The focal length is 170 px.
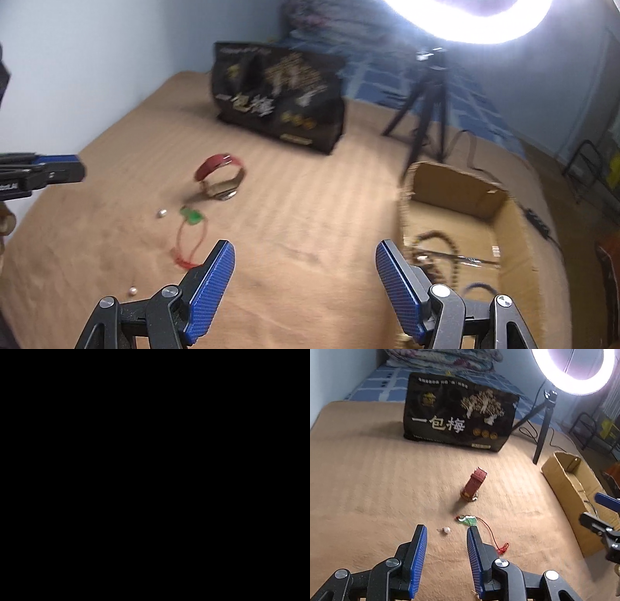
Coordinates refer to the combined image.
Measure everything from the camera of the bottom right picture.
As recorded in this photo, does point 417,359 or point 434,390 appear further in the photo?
point 417,359

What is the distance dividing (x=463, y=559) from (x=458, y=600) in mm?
60

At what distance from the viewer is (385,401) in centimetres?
48.4

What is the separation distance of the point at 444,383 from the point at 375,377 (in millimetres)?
614

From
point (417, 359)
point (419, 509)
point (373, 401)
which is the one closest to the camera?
point (419, 509)

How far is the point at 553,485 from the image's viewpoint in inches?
14.92

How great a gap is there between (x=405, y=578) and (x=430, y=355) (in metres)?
1.107

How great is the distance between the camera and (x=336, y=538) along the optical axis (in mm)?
172

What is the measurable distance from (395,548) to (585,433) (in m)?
2.789

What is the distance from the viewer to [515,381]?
1550mm

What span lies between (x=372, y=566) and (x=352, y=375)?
69.6 cm

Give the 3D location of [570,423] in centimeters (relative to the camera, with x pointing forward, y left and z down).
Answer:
(202.9, -151.9, -75.0)

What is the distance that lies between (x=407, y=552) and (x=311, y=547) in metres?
0.199

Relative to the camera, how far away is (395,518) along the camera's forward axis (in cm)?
22.7

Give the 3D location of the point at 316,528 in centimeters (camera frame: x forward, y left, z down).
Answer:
(16.6, 21.3, 7.5)

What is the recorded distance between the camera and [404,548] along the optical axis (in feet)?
0.289

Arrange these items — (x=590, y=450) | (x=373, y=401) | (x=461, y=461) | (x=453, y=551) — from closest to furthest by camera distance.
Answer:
(x=453, y=551), (x=461, y=461), (x=373, y=401), (x=590, y=450)

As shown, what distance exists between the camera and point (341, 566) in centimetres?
15.2

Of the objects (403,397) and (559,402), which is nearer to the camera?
(403,397)

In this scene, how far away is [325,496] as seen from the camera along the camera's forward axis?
0.669 ft

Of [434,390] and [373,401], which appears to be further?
[373,401]

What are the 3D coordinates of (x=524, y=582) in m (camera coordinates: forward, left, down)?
(0.062, -0.028, 0.047)

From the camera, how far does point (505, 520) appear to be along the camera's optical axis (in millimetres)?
284
